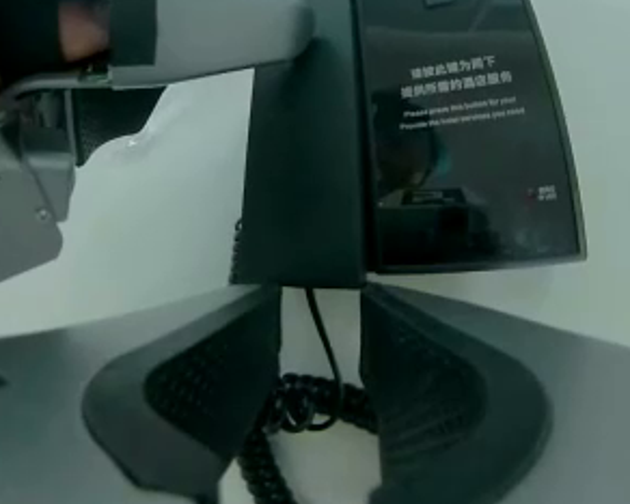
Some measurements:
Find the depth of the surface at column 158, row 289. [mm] 230 millimetres.
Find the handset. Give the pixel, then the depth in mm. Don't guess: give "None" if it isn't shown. column 298, row 108, 114 millimetres
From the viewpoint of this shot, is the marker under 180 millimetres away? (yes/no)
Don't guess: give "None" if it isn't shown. None
